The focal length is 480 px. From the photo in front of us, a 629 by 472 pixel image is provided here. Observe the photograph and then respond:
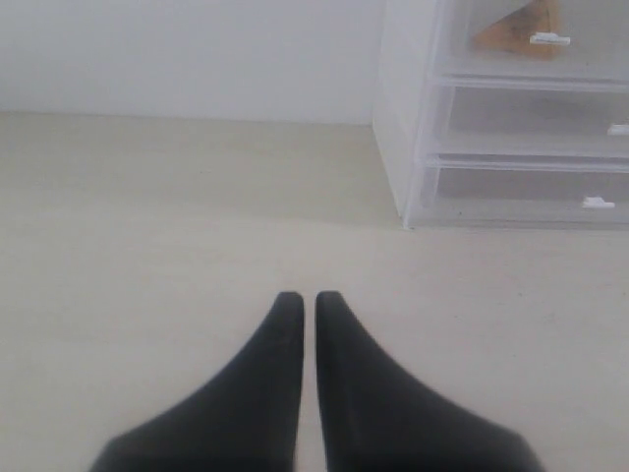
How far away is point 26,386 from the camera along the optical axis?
0.984 ft

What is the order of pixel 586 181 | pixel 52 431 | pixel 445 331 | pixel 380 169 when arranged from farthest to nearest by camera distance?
1. pixel 380 169
2. pixel 586 181
3. pixel 445 331
4. pixel 52 431

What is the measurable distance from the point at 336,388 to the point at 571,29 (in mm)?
402

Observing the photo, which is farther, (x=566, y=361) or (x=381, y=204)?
(x=381, y=204)

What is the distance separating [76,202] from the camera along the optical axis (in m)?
0.476

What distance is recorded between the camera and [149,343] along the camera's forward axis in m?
0.333

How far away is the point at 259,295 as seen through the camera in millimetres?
379

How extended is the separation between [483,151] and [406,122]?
7.7 cm

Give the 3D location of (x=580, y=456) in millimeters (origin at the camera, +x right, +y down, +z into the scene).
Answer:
(154, 140, 281)

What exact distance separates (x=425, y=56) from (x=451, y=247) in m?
0.171

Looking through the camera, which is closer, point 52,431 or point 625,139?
point 52,431

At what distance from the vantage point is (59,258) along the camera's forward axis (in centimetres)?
40.3

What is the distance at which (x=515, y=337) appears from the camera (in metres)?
0.357

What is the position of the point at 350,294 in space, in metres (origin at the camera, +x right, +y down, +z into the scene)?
(0.030, 0.064, 0.386)

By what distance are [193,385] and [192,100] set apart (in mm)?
442

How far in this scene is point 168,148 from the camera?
1.921 feet

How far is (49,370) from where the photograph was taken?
311mm

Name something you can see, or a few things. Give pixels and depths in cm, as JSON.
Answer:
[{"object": "orange wedge", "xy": [518, 29], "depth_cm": 38.2}, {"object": "cabinet", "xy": [398, 118], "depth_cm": 49.8}]
